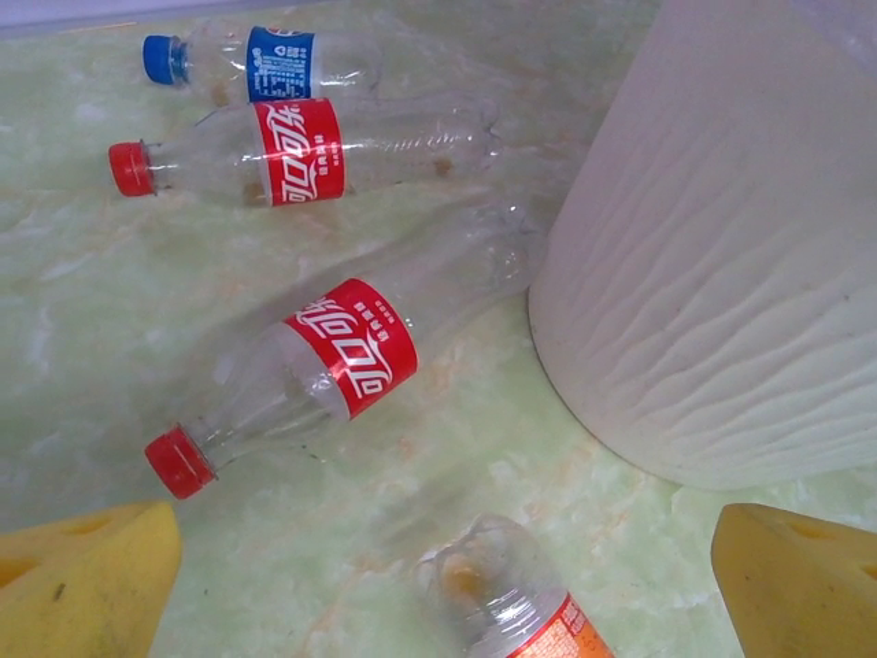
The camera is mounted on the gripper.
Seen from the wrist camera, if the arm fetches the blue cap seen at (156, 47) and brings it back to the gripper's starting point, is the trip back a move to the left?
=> no
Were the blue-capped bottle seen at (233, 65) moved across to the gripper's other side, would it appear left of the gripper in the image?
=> no
